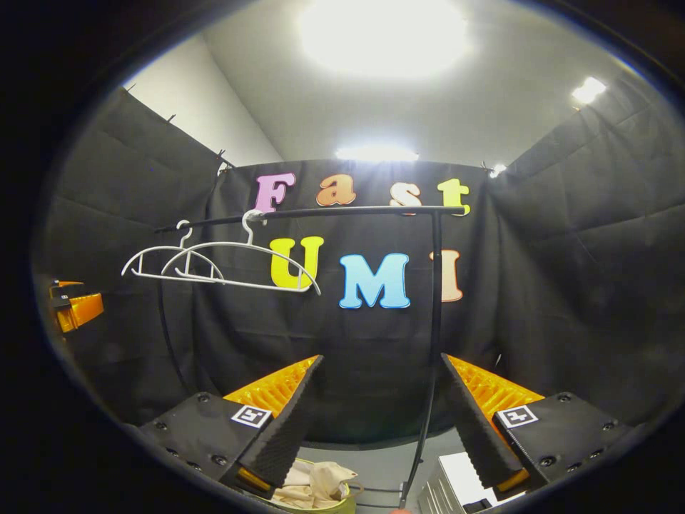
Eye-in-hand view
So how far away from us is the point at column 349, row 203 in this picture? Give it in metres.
1.225 m
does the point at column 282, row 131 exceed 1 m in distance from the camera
yep
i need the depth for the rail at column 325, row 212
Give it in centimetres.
46.3 cm
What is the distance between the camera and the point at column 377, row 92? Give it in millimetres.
1692 mm
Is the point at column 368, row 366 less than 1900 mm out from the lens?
yep
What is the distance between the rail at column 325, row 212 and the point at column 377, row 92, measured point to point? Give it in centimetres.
215.6 cm
